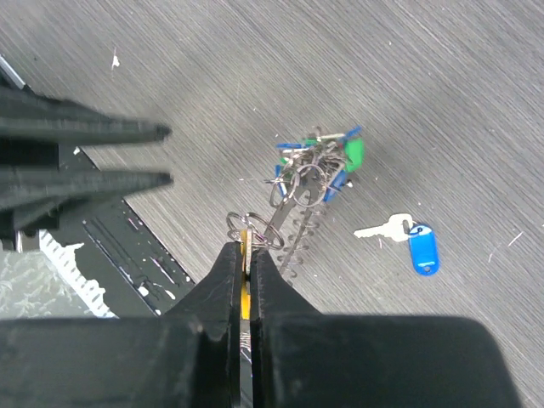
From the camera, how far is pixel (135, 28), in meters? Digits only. 0.384
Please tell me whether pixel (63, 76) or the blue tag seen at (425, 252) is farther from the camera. pixel (63, 76)
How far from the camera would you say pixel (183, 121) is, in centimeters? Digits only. 38.3
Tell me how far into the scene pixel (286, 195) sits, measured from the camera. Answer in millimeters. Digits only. 358
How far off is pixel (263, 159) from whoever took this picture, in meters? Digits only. 0.370
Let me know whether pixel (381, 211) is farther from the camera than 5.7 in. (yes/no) Yes
